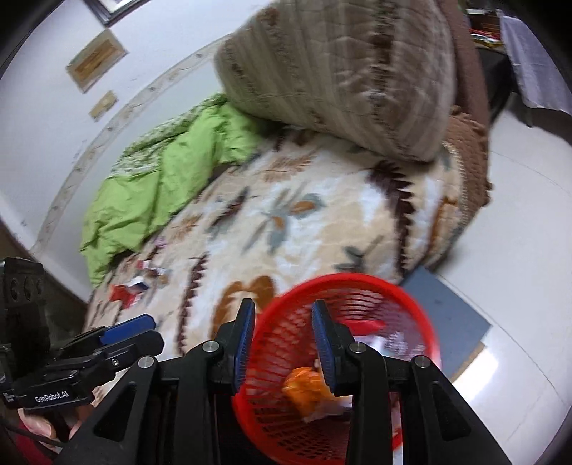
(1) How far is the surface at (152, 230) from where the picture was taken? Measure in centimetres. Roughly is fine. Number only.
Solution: 77
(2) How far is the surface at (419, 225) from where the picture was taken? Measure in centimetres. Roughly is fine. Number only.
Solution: 28
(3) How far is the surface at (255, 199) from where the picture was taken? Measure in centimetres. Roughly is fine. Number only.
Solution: 48
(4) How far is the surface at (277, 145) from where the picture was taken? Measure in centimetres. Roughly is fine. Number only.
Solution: 65
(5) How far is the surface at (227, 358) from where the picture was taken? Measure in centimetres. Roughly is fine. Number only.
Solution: 8
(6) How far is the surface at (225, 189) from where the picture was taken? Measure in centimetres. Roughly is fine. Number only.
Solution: 63
